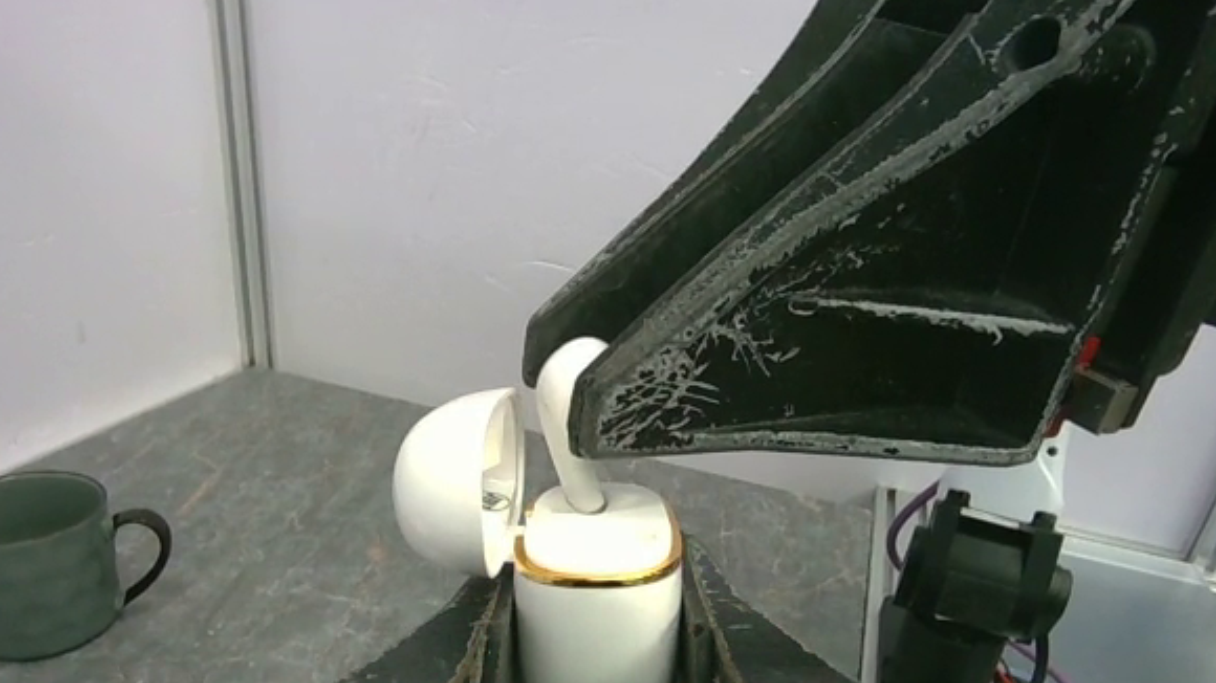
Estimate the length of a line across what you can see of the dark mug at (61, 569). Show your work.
Physical span ≈ 11.5 cm
Edge pixels: (25, 472), (87, 639)
Apparent span = √((87 - 25)² + (639 - 472)²) = 178 px
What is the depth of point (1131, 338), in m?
0.138
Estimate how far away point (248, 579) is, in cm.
58.8
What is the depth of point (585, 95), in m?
0.759
